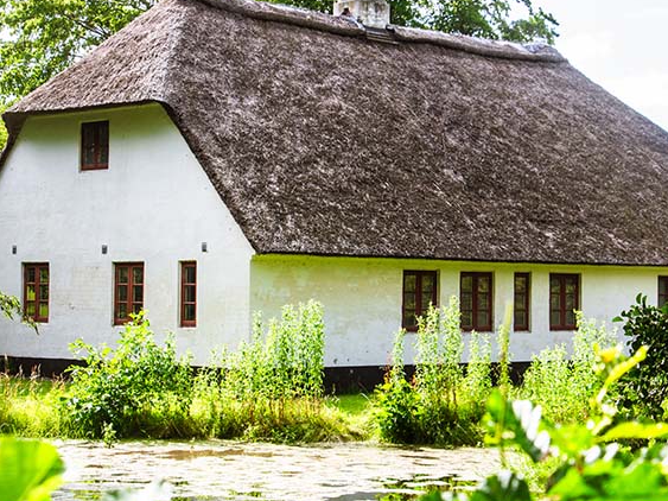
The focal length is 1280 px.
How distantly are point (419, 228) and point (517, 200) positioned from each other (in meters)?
3.21

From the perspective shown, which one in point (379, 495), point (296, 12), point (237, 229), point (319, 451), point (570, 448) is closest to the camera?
point (570, 448)

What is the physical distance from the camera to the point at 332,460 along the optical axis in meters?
13.4

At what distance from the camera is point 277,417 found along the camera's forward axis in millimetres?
15177

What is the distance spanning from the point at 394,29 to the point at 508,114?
119 inches

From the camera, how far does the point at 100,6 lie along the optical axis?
3449 centimetres

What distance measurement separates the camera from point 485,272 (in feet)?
77.3

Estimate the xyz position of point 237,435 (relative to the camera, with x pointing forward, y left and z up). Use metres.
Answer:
(15.16, 1.14, -2.19)

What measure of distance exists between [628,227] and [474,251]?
518 centimetres

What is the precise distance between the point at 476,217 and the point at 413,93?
12.1ft

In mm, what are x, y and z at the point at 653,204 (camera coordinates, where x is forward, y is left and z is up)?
(27350, -6836, 979)

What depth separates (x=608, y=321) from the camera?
2586 centimetres

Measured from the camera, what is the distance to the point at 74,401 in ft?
49.2

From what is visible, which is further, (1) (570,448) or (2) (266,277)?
(2) (266,277)

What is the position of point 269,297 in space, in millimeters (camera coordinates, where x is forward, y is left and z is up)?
(20408, 1025, -750)

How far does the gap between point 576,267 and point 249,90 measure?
7.54m

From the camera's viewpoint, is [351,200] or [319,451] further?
[351,200]

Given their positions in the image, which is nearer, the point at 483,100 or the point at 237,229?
the point at 237,229

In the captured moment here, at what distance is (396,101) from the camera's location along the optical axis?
24.6 meters

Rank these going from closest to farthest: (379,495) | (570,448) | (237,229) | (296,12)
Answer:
(570,448), (379,495), (237,229), (296,12)

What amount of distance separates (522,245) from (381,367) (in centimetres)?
356

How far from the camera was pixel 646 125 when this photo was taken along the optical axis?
3123 cm

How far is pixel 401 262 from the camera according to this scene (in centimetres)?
2212
